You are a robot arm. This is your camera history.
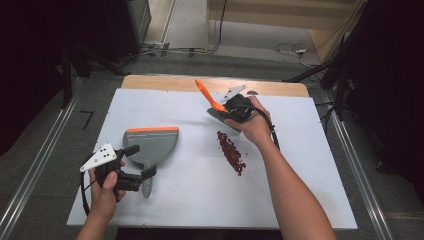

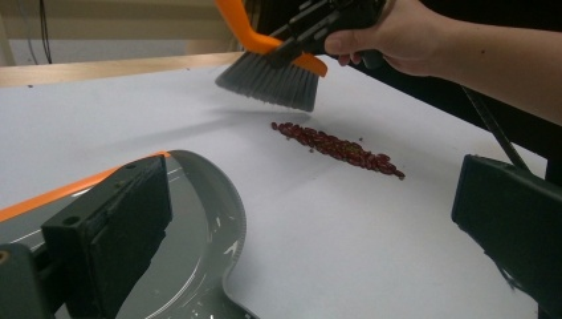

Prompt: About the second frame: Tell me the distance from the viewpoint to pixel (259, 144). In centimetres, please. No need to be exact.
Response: 33 centimetres

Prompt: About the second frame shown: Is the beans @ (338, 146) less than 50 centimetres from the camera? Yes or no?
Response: Yes

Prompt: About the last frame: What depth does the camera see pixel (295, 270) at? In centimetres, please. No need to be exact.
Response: 21 centimetres

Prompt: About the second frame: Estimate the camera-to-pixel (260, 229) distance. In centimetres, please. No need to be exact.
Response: 23 centimetres

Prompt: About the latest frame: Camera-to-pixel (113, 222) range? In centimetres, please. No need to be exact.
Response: 6 centimetres

